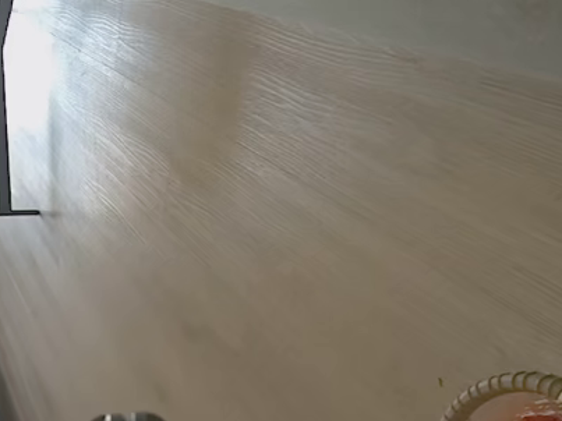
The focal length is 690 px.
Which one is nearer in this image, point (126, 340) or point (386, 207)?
point (386, 207)

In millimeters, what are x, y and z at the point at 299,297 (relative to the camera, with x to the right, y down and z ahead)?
(21, 102, 819)

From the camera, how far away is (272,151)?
2.842 ft

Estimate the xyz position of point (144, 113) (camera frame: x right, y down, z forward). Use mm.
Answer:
(-236, -168, 1204)

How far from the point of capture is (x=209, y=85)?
3.268 feet

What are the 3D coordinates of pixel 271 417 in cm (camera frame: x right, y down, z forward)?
(-0.9, 26.3, 86.8)

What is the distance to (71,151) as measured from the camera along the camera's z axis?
158.4cm

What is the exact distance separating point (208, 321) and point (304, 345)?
0.803 feet

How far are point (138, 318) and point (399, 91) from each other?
739 mm

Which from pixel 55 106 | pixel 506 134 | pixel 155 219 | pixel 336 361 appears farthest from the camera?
pixel 55 106

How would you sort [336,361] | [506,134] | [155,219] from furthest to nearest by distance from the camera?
[155,219]
[336,361]
[506,134]

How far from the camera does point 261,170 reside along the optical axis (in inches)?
34.99

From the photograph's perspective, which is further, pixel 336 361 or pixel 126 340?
pixel 126 340

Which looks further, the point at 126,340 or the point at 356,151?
the point at 126,340

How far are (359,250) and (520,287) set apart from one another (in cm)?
19.2

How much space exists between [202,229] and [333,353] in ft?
1.113

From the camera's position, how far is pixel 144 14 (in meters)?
1.194

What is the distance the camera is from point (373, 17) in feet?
0.896

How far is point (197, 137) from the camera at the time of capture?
1037 mm

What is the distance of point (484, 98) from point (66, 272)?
128.2cm

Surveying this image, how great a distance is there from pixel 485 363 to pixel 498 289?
0.203ft

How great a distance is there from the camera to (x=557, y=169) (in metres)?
0.546

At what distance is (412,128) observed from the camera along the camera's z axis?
671mm
